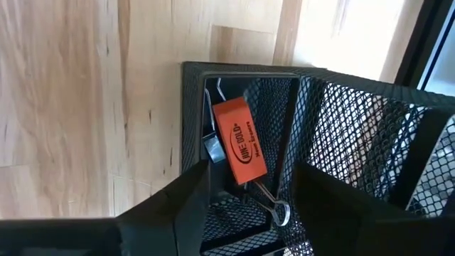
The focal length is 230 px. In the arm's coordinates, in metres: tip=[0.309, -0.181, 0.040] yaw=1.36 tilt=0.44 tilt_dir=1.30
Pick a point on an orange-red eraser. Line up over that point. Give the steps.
Orange-red eraser: pixel (239, 151)
Going straight down, the gripper lands at: (225, 142)
Offset right in the image ≈ 0.009 m
Offset up in the image ≈ -0.006 m
Image right, in the arm's axes = (cos(yaw), sin(yaw)) = (cos(1.36), sin(1.36)) = (0.209, 0.978)
Image up, in the arm's axes = (-sin(yaw), cos(yaw)) = (-0.978, 0.209)
Move = offset right × image right + offset up × image up = 0.009 × (0.209, 0.978) + (-0.006) × (-0.978, 0.209) = (0.008, 0.008) m
Goal = tip + move = (0.309, -0.181) + (0.008, 0.008) = (0.317, -0.173) m
Length of the move = √(0.008² + 0.008²) = 0.011 m
Lined up before moving (within 0.02 m)? 0.011 < 0.02, so yes
